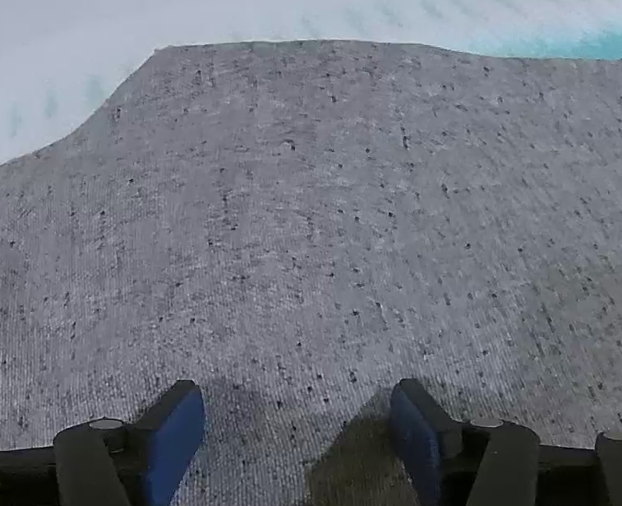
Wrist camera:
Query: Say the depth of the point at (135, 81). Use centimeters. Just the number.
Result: 22.4
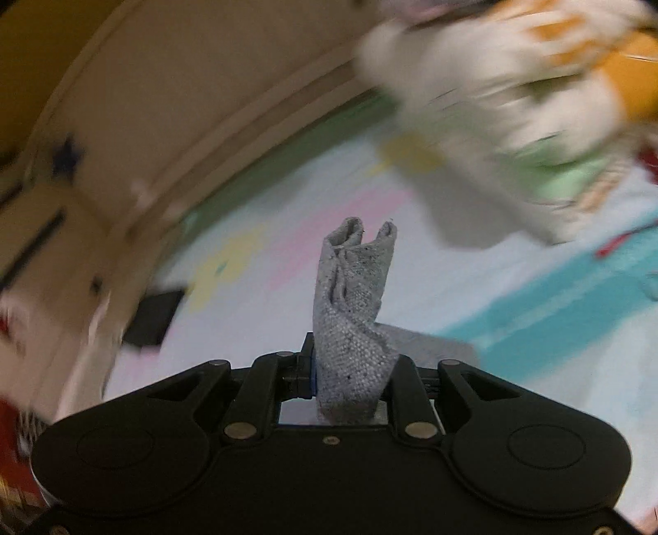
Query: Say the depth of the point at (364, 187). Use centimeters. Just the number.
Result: 60.1
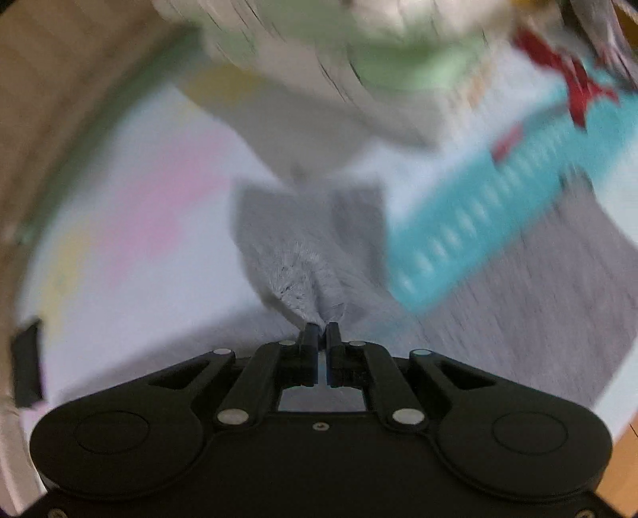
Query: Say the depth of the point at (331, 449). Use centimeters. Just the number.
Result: 4.9
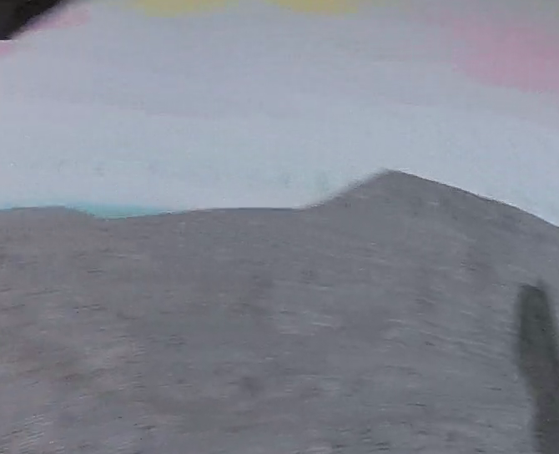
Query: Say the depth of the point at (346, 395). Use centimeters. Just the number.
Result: 22.1
